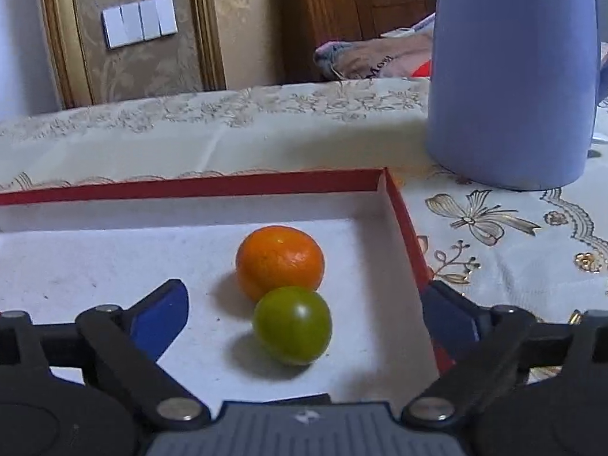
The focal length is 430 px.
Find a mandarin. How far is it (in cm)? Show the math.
Position in the image: (277, 256)
Endpoints: (235, 269), (321, 252)
Apparent size = √((321 - 235)² + (269 - 252)²) = 88 px
Real size ≈ 4.3 cm
Depth = focal length × real size / apparent size = 430 × 4.3 / 88 = 21.0 cm
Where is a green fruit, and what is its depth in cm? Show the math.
Position in the image: (293, 326)
Endpoints: (253, 325), (331, 325)
Apparent size = 331 - 253 = 78 px
Real size ≈ 3.3 cm
Depth = focal length × real size / apparent size = 430 × 3.3 / 78 = 18.2 cm
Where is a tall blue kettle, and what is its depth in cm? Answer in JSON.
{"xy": [520, 79], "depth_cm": 27.3}
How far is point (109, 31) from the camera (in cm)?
84.2
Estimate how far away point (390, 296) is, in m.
0.21
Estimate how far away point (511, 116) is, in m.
0.28
